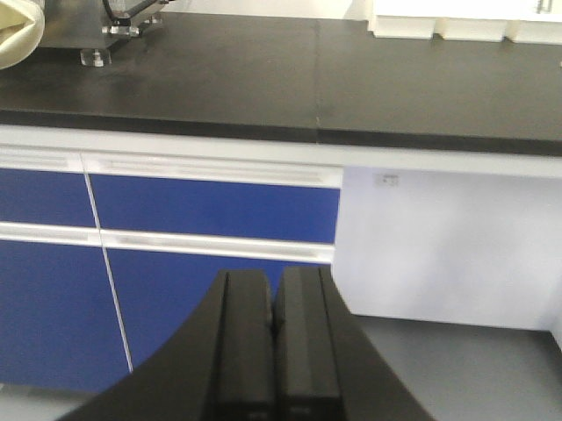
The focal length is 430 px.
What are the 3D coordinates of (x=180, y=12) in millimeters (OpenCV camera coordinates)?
(-252, -501, 1206)

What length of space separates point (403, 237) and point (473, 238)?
167 mm

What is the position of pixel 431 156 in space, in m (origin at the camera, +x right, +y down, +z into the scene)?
(0.215, -0.048, 0.578)

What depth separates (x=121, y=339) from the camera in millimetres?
848

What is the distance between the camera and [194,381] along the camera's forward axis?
7.1 cm

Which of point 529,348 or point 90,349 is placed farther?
point 529,348

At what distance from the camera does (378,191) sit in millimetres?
1030

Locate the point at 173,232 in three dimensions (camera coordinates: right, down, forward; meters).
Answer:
(-0.160, 0.067, 0.707)

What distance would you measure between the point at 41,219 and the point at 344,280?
772mm

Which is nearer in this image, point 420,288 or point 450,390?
point 450,390

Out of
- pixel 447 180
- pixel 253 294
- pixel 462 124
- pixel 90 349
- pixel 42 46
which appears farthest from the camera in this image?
pixel 447 180

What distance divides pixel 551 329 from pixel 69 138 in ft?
4.192

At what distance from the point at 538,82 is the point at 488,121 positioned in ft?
0.819

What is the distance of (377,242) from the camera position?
1.107m

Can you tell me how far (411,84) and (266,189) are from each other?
312 mm

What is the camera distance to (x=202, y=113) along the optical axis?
0.606 metres

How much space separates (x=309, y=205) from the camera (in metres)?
0.658

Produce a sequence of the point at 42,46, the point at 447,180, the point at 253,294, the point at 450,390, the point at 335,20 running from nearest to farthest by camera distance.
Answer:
the point at 253,294 → the point at 42,46 → the point at 447,180 → the point at 450,390 → the point at 335,20

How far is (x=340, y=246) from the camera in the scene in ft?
3.693

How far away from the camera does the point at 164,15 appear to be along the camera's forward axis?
1.174 meters

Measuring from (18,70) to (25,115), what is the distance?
0.641 ft

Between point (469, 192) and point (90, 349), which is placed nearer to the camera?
point (90, 349)

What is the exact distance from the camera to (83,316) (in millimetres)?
821
